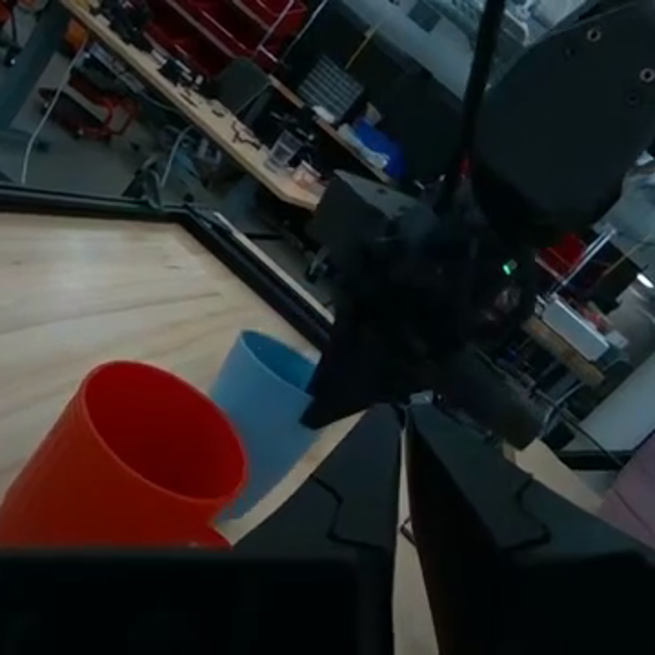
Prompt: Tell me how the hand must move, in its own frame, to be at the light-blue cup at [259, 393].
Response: left 6.2 centimeters, down 9.0 centimeters and forward 20.3 centimeters

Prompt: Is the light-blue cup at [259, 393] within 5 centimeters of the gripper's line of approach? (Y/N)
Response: N

